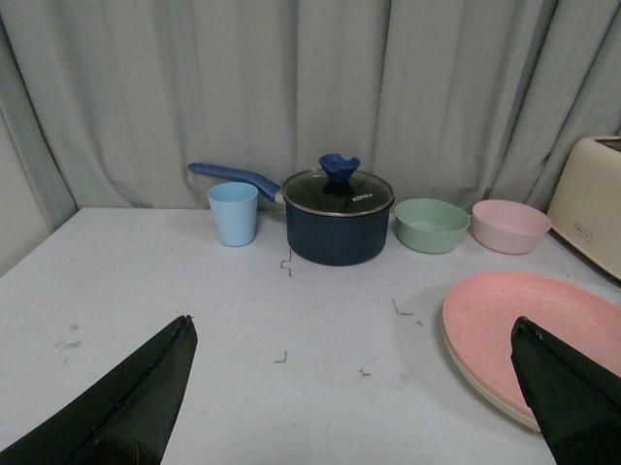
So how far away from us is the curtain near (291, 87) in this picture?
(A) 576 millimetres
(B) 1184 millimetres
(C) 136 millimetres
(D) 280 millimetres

(A)

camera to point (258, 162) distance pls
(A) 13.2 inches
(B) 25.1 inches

(B)

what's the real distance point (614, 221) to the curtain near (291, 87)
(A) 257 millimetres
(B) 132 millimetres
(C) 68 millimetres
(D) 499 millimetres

(D)

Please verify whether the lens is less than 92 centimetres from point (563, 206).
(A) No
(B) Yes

(B)

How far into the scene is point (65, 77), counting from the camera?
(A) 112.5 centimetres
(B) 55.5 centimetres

(B)

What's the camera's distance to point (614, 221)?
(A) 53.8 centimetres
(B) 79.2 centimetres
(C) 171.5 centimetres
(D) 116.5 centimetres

(A)

